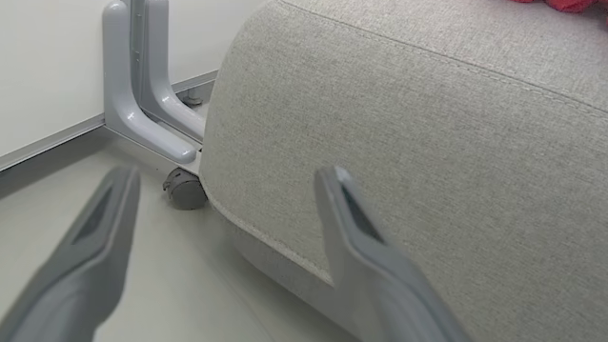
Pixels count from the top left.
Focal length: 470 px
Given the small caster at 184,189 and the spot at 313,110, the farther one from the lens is the small caster at 184,189.
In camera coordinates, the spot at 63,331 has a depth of six centimetres.
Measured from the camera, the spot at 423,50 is thirty-four centimetres away.
